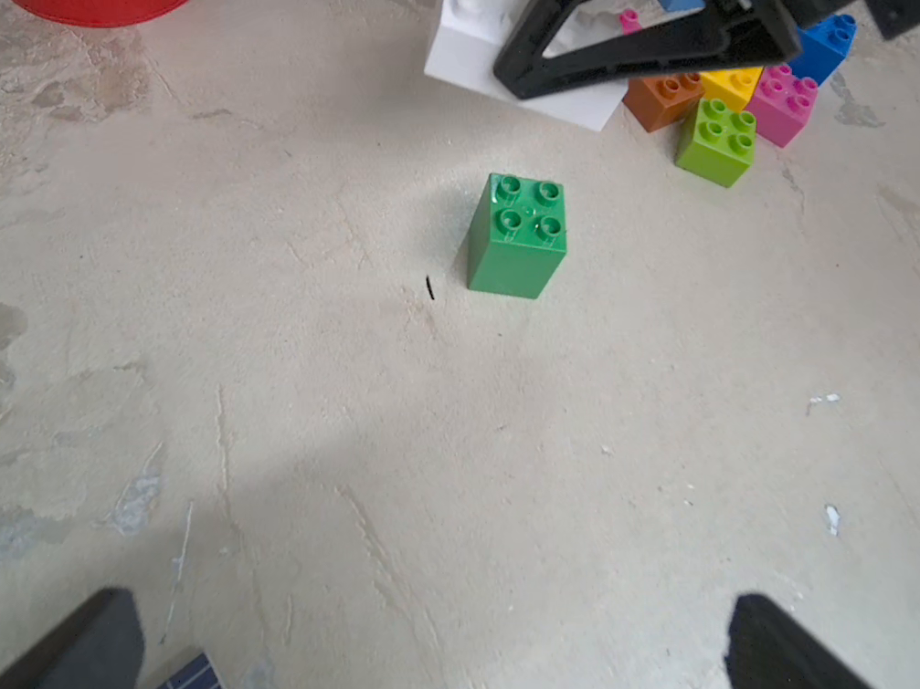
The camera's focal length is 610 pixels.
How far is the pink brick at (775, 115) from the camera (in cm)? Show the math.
True span ≈ 3.6 cm
Endpoints: (764, 138), (796, 77)
Apparent span = √((796 - 764)² + (138 - 77)²) = 69 px
Distance from the camera = focal length · true span / apparent span = 610 · 3.6 / 69 = 31.8 cm
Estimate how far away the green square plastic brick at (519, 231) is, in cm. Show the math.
True span ≈ 4.6 cm
Endpoints: (510, 294), (527, 179)
Apparent span = √((527 - 510)² + (294 - 179)²) = 116 px
Distance from the camera = focal length · true span / apparent span = 610 · 4.6 / 116 = 24.2 cm
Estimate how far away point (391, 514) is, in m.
0.22
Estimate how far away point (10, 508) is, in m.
0.20
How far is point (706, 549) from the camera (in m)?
0.23
